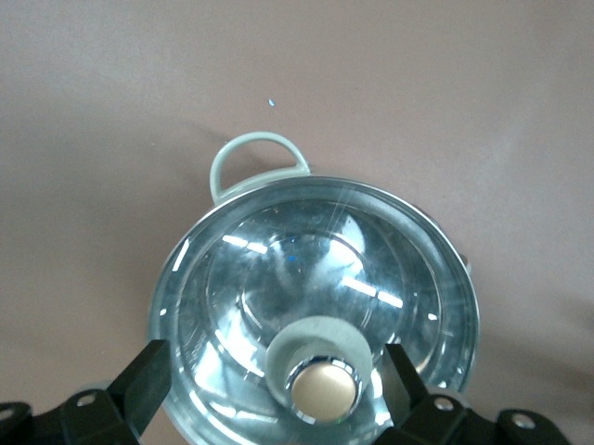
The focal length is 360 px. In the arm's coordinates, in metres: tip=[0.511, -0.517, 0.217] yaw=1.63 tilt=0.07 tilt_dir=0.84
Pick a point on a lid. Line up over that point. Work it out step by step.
Lid: at (320, 271)
Spot straight below the gripper: (279, 264)
Gap right in the image ≈ 0.040 m
Gap up in the image ≈ -0.008 m
Image right, in the arm's axes = (cos(yaw), sin(yaw)) = (cos(1.63), sin(1.63)) = (-0.059, 0.998)
Image up, in the arm's axes = (-sin(yaw), cos(yaw)) = (-0.998, -0.059)
Move = gap right * image right + gap up * image up = 0.040 * (-0.059, 0.998) + (-0.008) * (-0.998, -0.059) = (0.006, 0.040) m
Target = tip + move = (0.511, -0.517) + (0.006, 0.040) = (0.517, -0.477) m
Length of the move = sqrt(0.006^2 + 0.040^2) = 0.040 m
Lined up before the move (within 0.02 m)? 0.040 >= 0.02, so no
